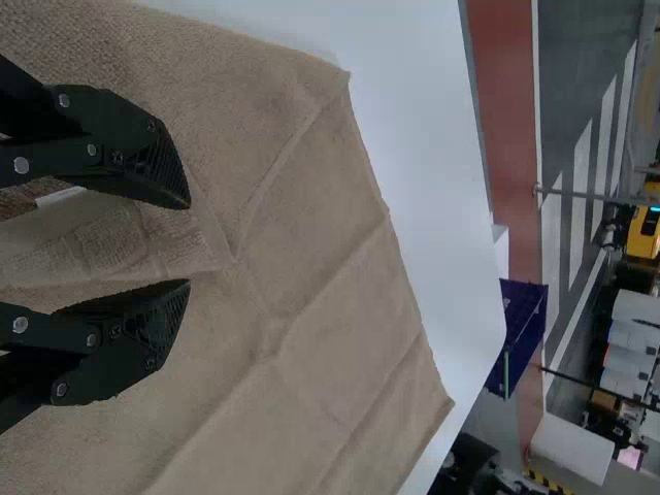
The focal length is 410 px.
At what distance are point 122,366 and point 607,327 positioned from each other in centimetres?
905.0

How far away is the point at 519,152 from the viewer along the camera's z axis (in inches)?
114.13

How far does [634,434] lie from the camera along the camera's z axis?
24.883 ft

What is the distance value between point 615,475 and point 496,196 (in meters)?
5.24

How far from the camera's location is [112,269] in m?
0.22

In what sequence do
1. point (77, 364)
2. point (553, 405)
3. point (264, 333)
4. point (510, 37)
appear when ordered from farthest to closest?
1. point (553, 405)
2. point (510, 37)
3. point (264, 333)
4. point (77, 364)

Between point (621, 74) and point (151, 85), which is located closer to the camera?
point (151, 85)

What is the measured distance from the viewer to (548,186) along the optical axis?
359.3 centimetres

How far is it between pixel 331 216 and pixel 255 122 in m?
0.10

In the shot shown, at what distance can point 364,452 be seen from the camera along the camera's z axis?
466 mm

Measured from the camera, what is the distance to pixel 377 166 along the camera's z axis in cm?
37.0

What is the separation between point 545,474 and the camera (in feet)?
18.16

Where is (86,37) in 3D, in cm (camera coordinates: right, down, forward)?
(-11.3, -9.6, 18.6)

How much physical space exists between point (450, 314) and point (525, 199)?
303.8 cm

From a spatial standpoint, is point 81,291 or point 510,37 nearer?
point 81,291

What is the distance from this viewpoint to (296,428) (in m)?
0.36

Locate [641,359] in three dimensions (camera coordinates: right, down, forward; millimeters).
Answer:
(5556, 2060, 7122)

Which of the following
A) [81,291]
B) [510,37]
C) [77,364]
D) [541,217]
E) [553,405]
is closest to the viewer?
[77,364]

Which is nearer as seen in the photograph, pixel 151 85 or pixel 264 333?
pixel 151 85

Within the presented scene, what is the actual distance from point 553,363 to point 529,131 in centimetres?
389.4

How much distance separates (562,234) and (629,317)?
4.08 metres

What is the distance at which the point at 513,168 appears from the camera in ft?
9.41

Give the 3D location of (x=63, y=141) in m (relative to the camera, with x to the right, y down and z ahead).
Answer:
(-0.089, -0.034, 0.134)
